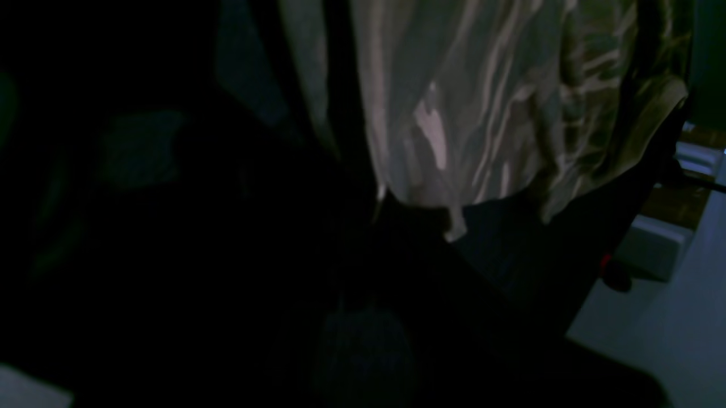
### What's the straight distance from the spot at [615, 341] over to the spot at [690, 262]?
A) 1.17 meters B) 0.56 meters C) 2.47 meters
B)

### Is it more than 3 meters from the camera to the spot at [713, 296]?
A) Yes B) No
B)

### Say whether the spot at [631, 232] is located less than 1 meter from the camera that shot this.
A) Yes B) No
B)

